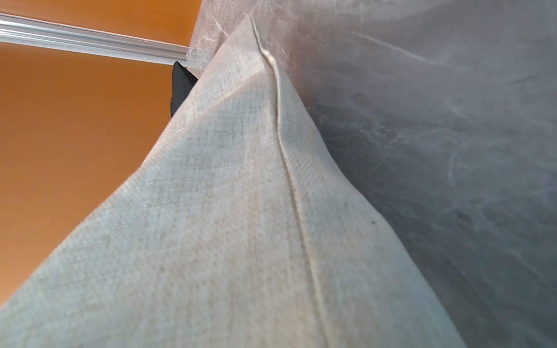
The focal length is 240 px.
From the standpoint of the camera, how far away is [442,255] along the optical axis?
0.123m

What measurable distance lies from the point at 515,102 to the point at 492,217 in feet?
0.143

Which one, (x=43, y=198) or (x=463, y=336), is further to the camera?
(x=43, y=198)

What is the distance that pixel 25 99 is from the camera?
53.3cm

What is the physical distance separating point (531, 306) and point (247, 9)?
0.343m

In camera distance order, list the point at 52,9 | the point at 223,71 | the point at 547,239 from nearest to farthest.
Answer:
the point at 547,239 → the point at 223,71 → the point at 52,9

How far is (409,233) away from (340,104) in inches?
3.53

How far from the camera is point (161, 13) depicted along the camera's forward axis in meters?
0.569

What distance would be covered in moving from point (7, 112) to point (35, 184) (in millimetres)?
168

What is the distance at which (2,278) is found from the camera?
493 millimetres

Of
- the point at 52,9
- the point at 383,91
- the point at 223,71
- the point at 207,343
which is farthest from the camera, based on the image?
the point at 52,9

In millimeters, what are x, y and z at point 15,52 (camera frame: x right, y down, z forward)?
(-630, -269, 530)

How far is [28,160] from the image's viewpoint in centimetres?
52.8

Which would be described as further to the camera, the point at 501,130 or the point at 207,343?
the point at 501,130

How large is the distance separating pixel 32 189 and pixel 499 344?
30.90 inches

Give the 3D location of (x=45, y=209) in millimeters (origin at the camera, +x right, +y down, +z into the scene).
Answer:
(-545, 77, 536)

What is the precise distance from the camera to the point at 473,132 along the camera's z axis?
0.108 m

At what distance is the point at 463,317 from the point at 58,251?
0.171 m

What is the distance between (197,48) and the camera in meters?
0.550

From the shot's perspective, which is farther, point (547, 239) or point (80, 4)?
point (80, 4)

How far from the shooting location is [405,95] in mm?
132

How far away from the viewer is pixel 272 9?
24.5cm

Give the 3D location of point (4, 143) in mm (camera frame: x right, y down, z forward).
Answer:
(-622, -65, 510)
